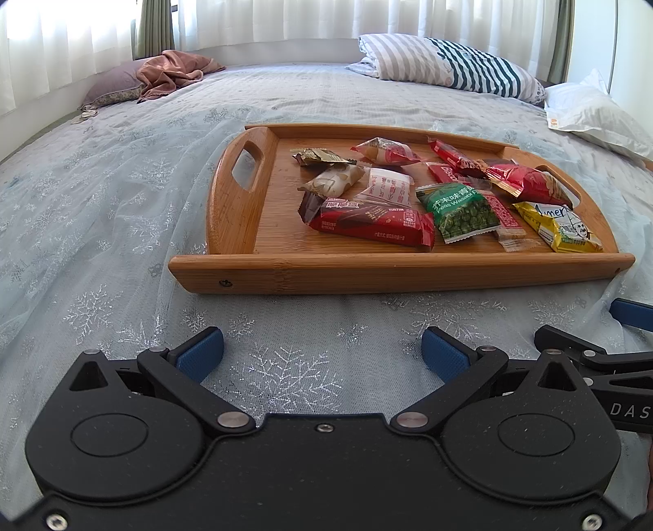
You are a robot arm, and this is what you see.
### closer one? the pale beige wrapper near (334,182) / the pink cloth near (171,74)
the pale beige wrapper

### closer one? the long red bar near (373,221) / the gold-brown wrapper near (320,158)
the long red bar

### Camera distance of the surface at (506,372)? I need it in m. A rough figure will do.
about 0.08 meters

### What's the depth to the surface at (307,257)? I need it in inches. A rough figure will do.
about 6 inches

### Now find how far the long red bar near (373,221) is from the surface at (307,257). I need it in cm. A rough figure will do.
about 6 centimeters

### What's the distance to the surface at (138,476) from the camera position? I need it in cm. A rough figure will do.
about 4 centimeters

